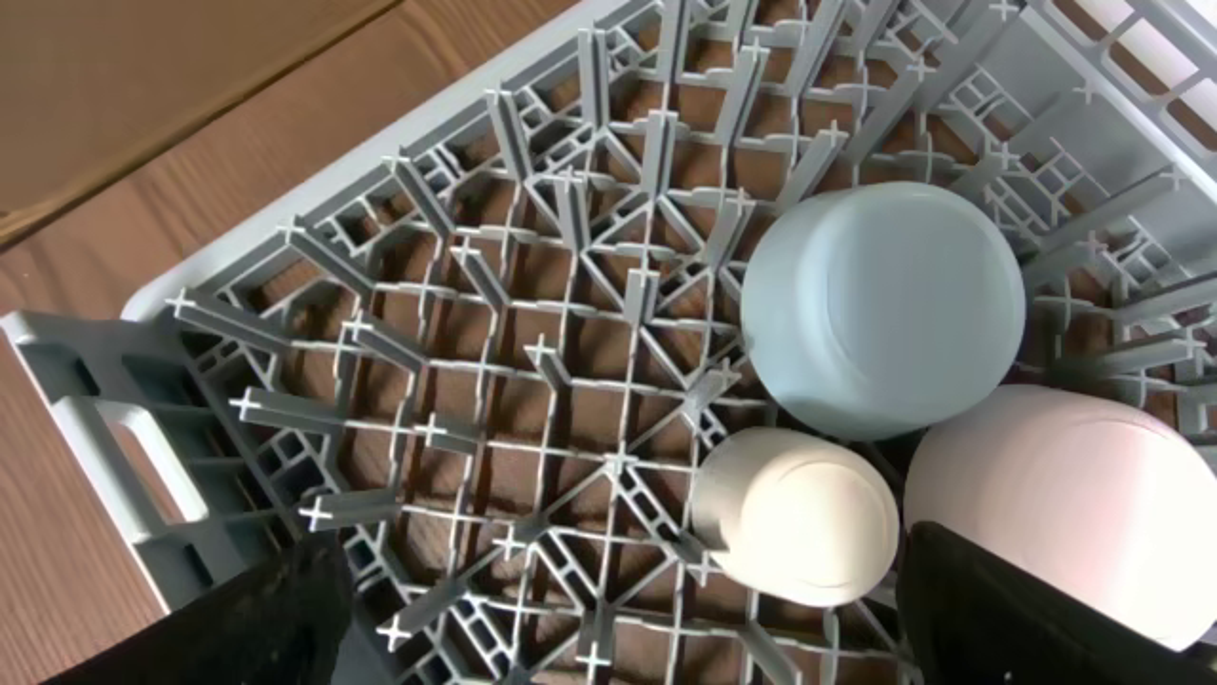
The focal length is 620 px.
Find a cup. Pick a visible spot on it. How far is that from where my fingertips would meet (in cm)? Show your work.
Where the fingertips would meet: pixel (606, 563), depth ≈ 9.5 cm
Cup: pixel (795, 518), depth ≈ 22.3 cm
Forward = object depth - fingertip depth = 22.3 - 9.5 = 12.8 cm
Right of the fingertips ≈ 6.7 cm
Down from the fingertips ≈ 2.9 cm
Distance = √(forward² + right² + down²) = √(12.8² + 6.7² + 2.9²) = 14.7 cm
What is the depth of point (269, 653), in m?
0.08
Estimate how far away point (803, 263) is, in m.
0.25
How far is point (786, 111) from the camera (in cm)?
36.4
